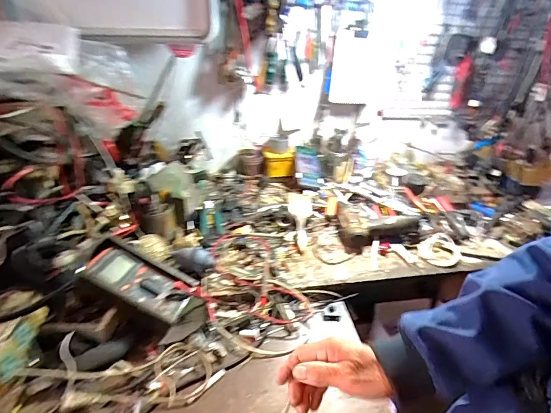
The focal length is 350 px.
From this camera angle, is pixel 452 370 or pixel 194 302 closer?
pixel 452 370

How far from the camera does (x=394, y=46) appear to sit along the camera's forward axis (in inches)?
46.35

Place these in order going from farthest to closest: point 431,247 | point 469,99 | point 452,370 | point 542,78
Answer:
point 469,99 > point 542,78 > point 431,247 > point 452,370

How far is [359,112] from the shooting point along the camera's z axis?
1.238m

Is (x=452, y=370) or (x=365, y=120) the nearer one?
(x=452, y=370)

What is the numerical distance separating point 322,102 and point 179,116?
490 millimetres

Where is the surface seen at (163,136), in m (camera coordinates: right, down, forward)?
(-0.372, -0.233, 1.177)

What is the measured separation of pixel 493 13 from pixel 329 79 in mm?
554

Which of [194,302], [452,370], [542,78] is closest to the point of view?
[452,370]

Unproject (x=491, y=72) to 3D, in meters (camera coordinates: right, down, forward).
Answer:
(0.737, -0.457, 1.186)

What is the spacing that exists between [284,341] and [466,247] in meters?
0.580

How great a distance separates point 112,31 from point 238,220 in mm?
758

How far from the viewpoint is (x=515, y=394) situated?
1.164 ft

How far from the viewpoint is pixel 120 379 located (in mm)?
571

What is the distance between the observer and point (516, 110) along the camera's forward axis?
112.4 cm

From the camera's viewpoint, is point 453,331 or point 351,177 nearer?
point 453,331

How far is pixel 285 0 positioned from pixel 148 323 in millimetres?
999

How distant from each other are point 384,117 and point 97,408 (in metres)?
1.182

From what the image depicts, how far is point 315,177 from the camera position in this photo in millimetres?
1127

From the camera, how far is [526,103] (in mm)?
1112

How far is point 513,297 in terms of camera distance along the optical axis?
37.0cm

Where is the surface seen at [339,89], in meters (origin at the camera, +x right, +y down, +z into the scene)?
(0.214, -0.390, 1.170)

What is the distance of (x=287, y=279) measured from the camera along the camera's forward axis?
76.8cm
